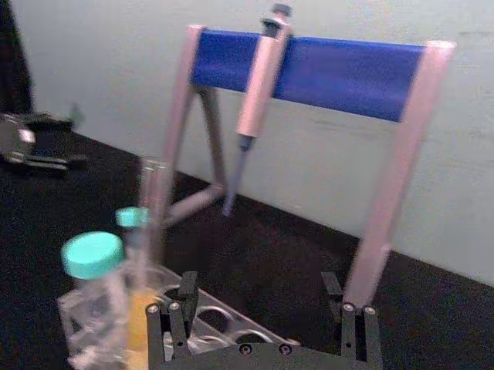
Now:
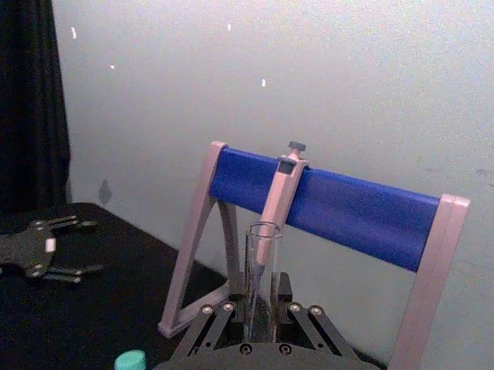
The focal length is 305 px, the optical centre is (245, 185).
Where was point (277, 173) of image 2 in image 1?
[262, 37]
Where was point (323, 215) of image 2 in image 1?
[309, 81]
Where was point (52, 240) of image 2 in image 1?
[29, 133]
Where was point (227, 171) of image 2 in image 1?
[208, 53]
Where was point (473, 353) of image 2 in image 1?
[440, 213]
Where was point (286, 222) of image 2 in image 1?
[273, 95]
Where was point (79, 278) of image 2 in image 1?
[66, 167]
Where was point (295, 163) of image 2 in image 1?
[281, 27]
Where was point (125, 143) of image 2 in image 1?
[91, 55]
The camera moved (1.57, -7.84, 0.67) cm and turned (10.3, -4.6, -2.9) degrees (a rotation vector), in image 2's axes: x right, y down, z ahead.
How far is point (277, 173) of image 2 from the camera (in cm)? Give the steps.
Match in image 1: (262, 37)
Lens distortion: small
Without the rotation = (262, 37) rotated by (-10.3, 4.6, 2.9) degrees = (291, 101)
Shift in y = 101 - 173 = -72 px
Pixels from centre = 101 - 185 = -84 px
Depth = (focal length * move down - pixels from centre * move ahead) / shift = (305 * (-7.84) - (-84) * 0.67) / (-72) = (-2391.2 - (-56.28)) / (-72) = -2334.92 / (-72) = 32.4 cm
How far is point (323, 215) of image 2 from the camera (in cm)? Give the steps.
Match in image 1: (309, 81)
Lens distortion: small
Without the rotation = (309, 81) rotated by (-10.3, 4.6, 2.9) degrees = (336, 142)
Shift in y = 142 - 215 = -73 px
Pixels from centre = 142 - 185 = -43 px
Depth = (focal length * move down - pixels from centre * move ahead) / shift = (305 * (-7.84) - (-43) * 0.67) / (-73) = (-2391.2 - (-28.81)) / (-73) = -2362.39 / (-73) = 32.4 cm
